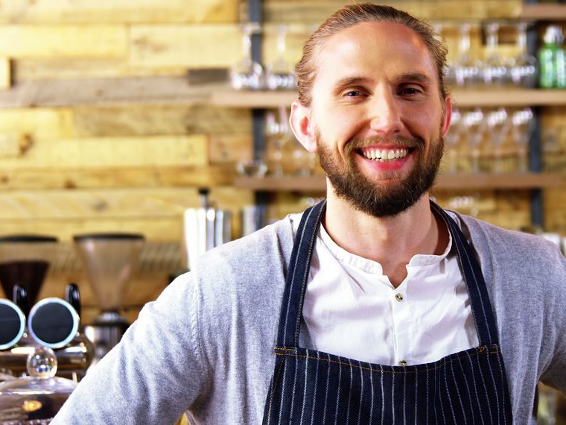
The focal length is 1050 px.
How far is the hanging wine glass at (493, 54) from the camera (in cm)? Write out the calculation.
Opposite edges: (495, 22), (494, 85)
Actual span ~ 23.5 cm
Apparent span = sqrt((495 - 494)**2 + (85 - 22)**2) = 63 px
Distance = focal length * actual span / apparent span = 1050 * 23.5 / 63 = 391.7 cm
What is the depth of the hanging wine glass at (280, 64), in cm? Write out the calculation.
Opposite edges: (280, 26), (280, 90)
Actual span ~ 24.0 cm
Apparent span = 90 - 26 = 64 px
Distance = focal length * actual span / apparent span = 1050 * 24.0 / 64 = 393.8 cm
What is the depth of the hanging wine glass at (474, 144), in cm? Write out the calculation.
Opposite edges: (473, 109), (473, 172)
Actual span ~ 23.7 cm
Apparent span = 172 - 109 = 63 px
Distance = focal length * actual span / apparent span = 1050 * 23.7 / 63 = 395.0 cm
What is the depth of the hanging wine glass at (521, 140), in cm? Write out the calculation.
Opposite edges: (522, 109), (521, 172)
Actual span ~ 24.0 cm
Apparent span = sqrt((522 - 521)**2 + (172 - 109)**2) = 63 px
Distance = focal length * actual span / apparent span = 1050 * 24.0 / 63 = 400.0 cm
